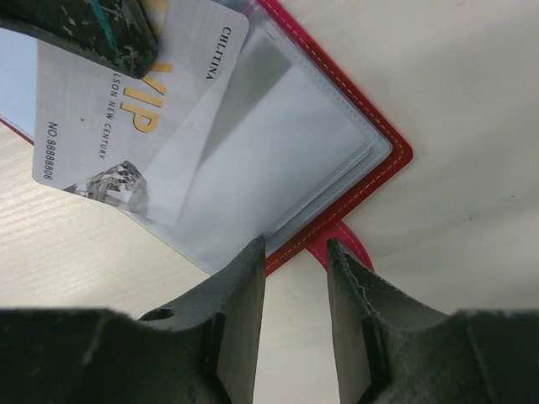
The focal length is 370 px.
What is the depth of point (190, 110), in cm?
12.5
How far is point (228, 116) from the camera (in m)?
0.127
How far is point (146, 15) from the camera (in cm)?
10.6
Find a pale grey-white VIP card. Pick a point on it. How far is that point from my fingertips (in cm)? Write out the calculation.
Where the fingertips would meet: at (294, 244), depth ≈ 15.0 cm
Pale grey-white VIP card: at (123, 126), depth ≈ 12.8 cm
Ahead = object depth - fingertip depth = 12.8 - 15.0 = -2.2 cm
Right of the fingertips ≈ -6.0 cm
Down from the fingertips ≈ -4.4 cm
Straight-line distance = sqrt(ahead^2 + right^2 + down^2) = sqrt((-2.2)^2 + (-6.0)^2 + (-4.4)^2) = 7.8 cm
